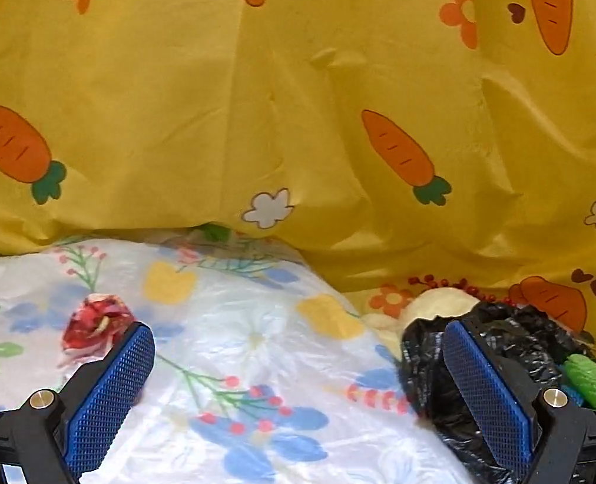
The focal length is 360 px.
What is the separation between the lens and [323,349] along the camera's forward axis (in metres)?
0.352

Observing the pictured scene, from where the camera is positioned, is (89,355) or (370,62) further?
(370,62)

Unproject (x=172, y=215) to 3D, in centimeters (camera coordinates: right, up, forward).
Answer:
(-15.5, 3.1, 42.3)

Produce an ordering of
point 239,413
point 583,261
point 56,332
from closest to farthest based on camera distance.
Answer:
point 239,413 < point 56,332 < point 583,261

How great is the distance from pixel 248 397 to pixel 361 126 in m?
0.396

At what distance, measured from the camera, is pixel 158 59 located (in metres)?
0.308

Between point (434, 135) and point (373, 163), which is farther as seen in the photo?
point (373, 163)

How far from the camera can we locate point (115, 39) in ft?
0.976

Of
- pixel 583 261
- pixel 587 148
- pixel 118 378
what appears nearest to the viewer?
pixel 118 378

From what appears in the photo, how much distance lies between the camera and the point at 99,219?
0.405 meters

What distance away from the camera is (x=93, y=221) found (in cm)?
40.4

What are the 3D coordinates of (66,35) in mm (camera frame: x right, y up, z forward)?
(-276, 242, 307)

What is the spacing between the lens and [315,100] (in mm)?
465

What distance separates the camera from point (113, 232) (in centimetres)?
43.2

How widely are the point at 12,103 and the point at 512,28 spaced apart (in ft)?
2.203

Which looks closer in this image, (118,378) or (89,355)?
(118,378)

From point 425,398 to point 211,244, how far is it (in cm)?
33.6

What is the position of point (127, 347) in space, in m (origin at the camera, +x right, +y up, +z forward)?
(-0.050, -0.032, 0.094)

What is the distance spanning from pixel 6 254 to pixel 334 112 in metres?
0.500

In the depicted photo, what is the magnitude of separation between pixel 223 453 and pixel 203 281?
0.688ft

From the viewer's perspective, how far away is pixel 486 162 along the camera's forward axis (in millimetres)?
422

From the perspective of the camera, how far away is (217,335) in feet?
1.110

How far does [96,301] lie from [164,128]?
0.198 meters
